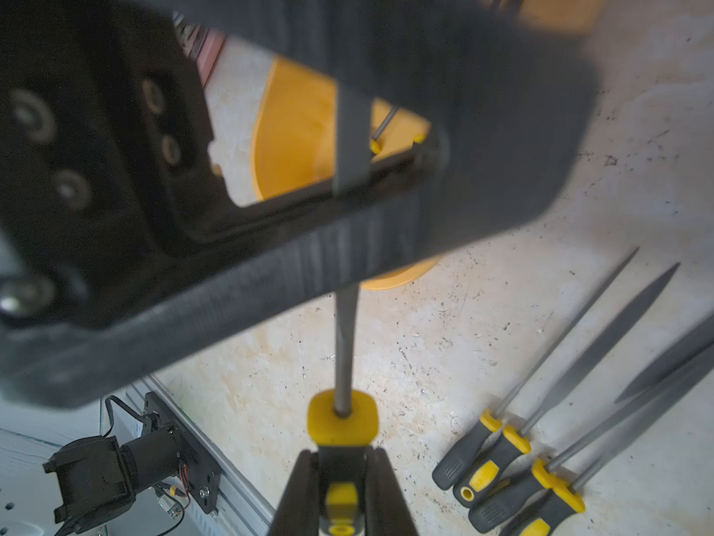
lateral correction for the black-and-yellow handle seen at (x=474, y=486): Right.
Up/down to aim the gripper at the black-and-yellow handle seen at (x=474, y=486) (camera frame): Down.
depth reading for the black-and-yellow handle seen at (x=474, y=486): 0.193 m.
